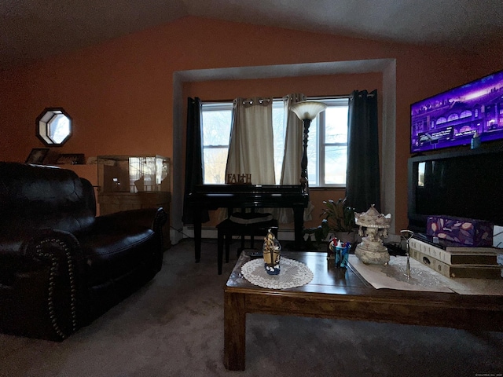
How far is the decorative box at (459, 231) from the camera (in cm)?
99.4
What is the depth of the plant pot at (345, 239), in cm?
246.7
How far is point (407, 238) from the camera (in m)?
1.04
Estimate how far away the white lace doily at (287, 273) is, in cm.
97.9
